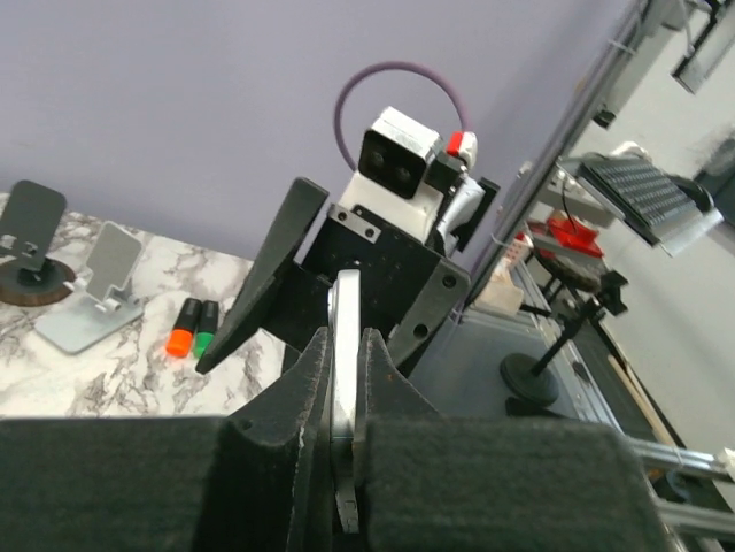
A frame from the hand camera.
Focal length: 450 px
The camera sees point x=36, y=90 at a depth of 64.3 centimetres.
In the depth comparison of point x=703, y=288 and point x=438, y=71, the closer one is point x=438, y=71.
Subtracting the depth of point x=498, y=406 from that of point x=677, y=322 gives 161.6 centimetres.
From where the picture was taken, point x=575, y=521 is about 3.0 centimetres away.
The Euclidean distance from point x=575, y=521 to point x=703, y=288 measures 277.8 centimetres.
